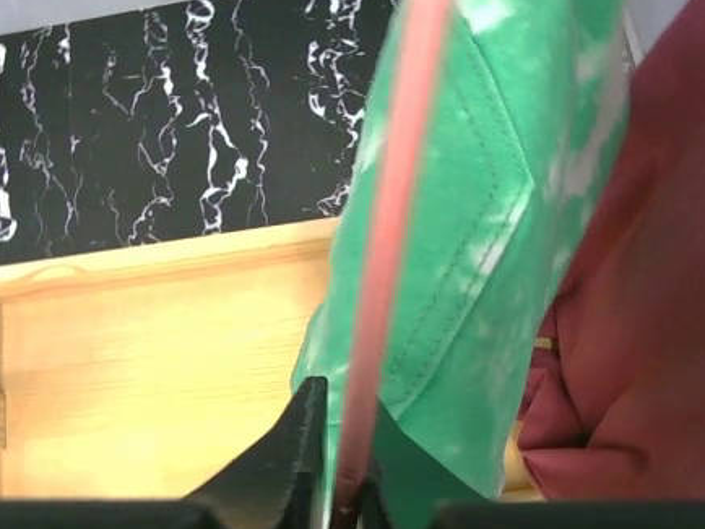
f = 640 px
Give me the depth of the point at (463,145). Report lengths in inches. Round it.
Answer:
about 7 inches
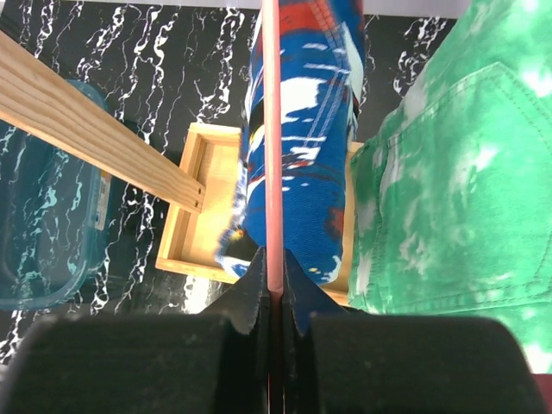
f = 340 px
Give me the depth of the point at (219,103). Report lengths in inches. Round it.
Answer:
about 24 inches
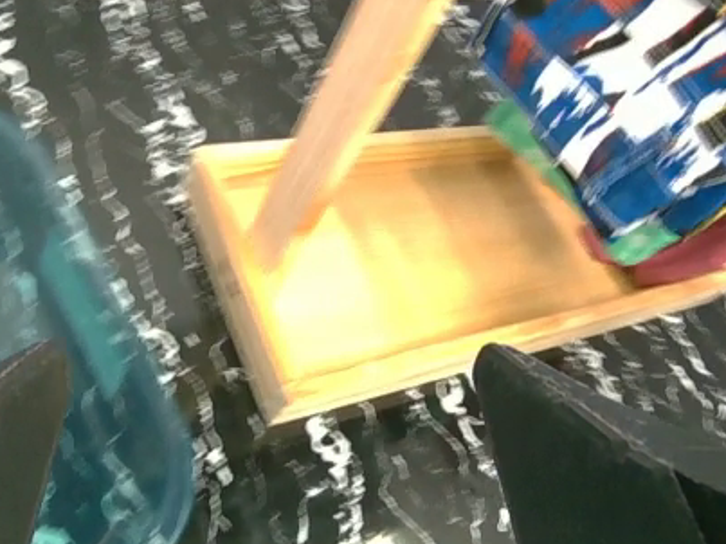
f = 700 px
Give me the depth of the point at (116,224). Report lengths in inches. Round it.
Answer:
about 23 inches
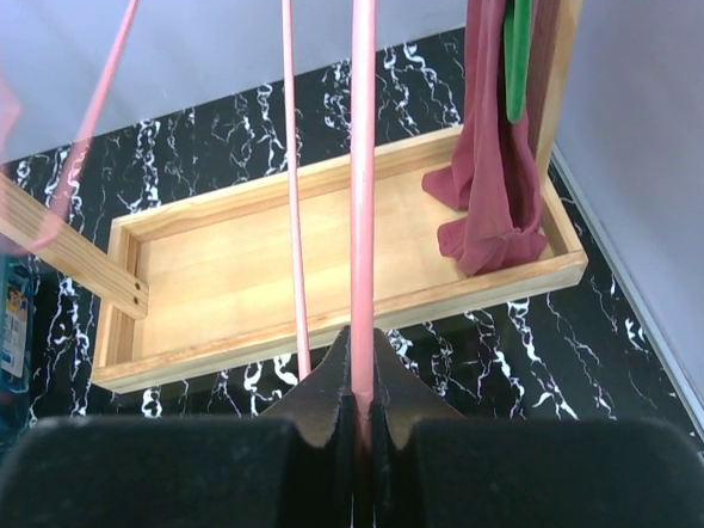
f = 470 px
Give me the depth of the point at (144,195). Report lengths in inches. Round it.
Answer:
about 29 inches
